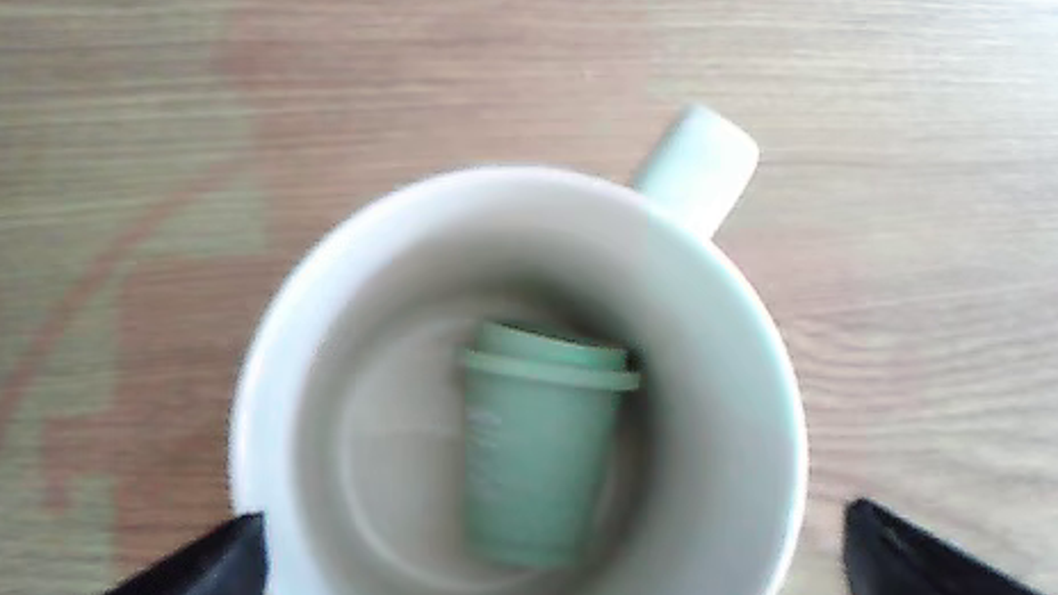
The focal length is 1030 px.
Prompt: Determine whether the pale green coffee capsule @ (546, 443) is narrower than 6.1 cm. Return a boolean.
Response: true

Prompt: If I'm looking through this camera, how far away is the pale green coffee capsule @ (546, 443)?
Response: 198 mm

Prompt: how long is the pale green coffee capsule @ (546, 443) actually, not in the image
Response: 48 mm

